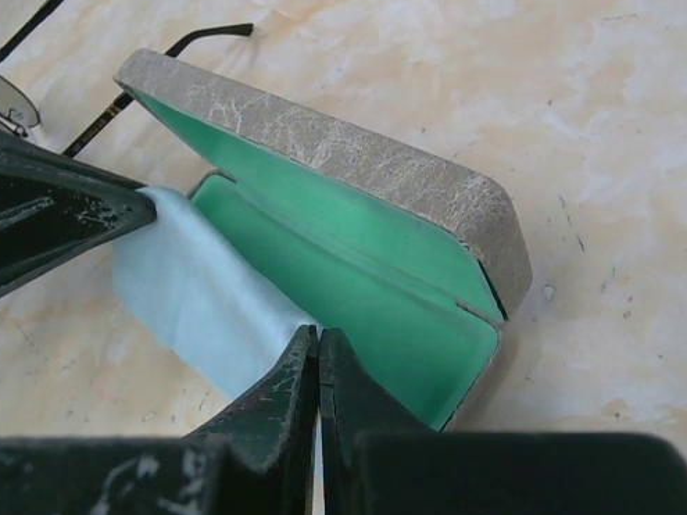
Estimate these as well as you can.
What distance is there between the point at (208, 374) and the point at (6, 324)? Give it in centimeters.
15 cm
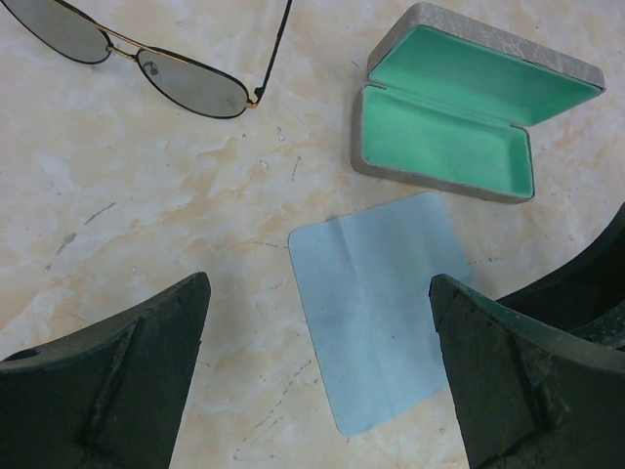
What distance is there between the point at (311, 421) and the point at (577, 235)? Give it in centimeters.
29 cm
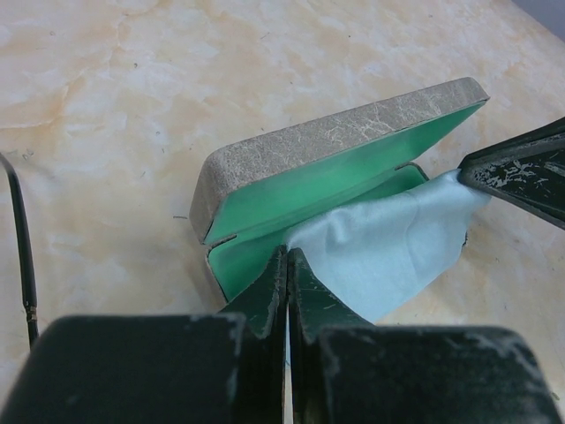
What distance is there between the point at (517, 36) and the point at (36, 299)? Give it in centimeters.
53 cm
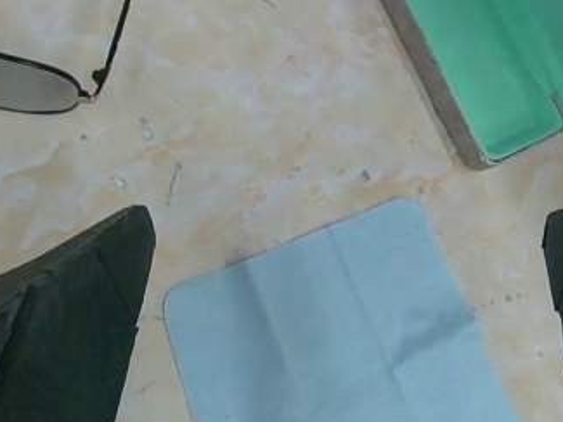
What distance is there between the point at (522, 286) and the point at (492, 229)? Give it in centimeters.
3 cm
